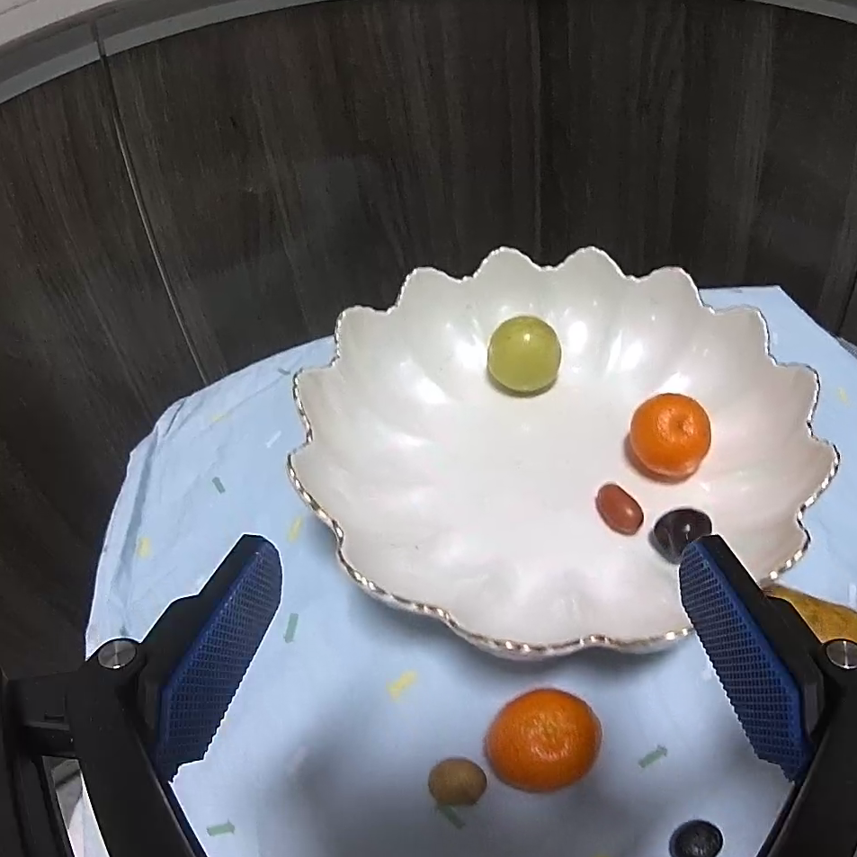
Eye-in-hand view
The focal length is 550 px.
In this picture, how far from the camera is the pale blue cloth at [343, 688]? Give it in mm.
Roughly 221 millimeters.
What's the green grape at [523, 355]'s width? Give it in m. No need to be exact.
Roughly 0.05 meters.
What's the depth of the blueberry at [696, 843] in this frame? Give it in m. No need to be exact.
Roughly 0.15 meters.
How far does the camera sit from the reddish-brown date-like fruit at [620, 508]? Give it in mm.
Roughly 272 millimeters.
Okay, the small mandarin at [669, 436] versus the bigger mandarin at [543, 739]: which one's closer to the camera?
The bigger mandarin.
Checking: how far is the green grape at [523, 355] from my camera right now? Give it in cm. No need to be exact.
Roughly 34 centimeters.
